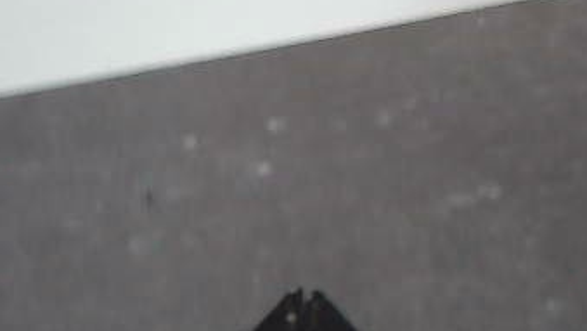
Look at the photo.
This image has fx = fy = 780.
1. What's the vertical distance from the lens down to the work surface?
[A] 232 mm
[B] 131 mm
A
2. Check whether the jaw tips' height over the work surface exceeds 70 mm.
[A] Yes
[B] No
A
